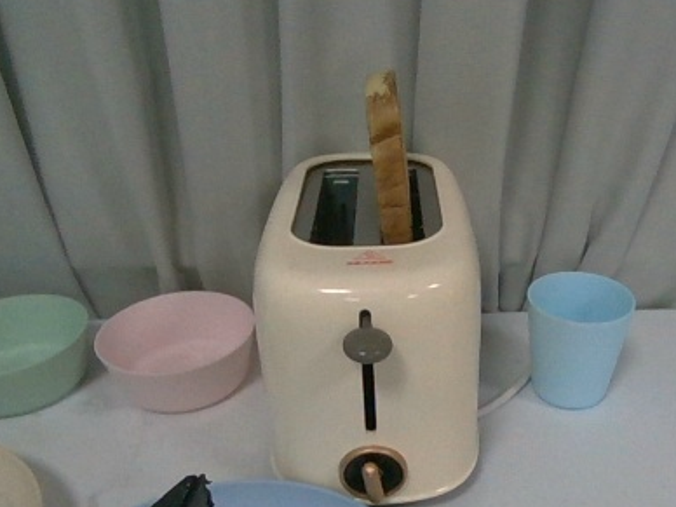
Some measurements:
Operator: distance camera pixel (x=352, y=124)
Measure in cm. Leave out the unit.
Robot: 53.3
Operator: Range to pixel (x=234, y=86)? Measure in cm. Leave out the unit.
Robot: 51.4
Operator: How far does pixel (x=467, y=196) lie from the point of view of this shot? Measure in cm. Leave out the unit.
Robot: 55.1
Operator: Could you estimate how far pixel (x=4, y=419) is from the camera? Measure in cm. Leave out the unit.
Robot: 53.3
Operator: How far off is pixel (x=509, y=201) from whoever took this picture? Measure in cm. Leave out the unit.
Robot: 56.4
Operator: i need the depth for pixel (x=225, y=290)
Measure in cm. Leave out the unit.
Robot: 61.2
